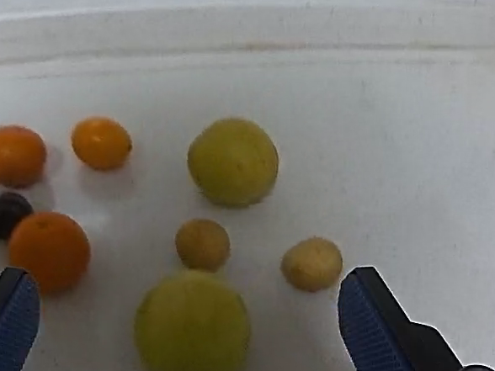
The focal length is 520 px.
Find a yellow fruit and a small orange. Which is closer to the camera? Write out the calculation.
Yellow fruit: at (202, 243), depth ≈ 24.3 cm
Small orange: at (47, 243), depth ≈ 22.0 cm
Compare the depths: 22.0 < 24.3
Closer: small orange
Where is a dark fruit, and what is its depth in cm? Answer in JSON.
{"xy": [5, 209], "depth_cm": 25.4}
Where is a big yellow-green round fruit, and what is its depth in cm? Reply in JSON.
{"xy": [192, 326], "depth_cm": 17.8}
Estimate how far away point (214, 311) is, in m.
0.181
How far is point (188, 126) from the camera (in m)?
0.353
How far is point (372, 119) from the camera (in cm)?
36.7
